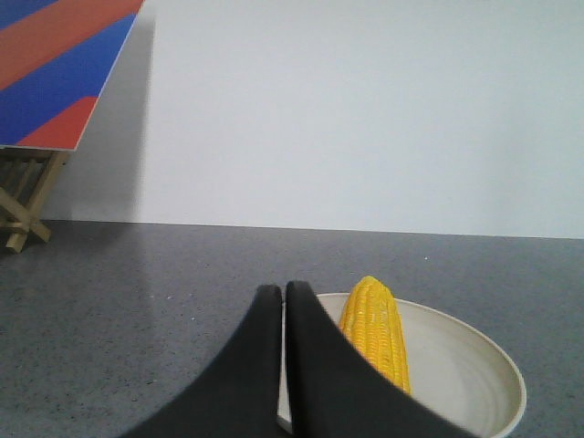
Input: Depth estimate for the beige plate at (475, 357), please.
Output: 35.7 centimetres, roughly.
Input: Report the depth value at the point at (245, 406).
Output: The point at (245, 406) sits about 6.2 centimetres away.
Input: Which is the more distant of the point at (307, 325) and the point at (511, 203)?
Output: The point at (511, 203), by depth.
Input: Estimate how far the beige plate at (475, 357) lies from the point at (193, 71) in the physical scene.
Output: That's roughly 52.5 centimetres.
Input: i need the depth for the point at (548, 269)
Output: Around 59.1 centimetres.
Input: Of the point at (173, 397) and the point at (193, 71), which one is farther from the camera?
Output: The point at (193, 71).
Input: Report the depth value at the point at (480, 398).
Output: Close to 31.4 centimetres.
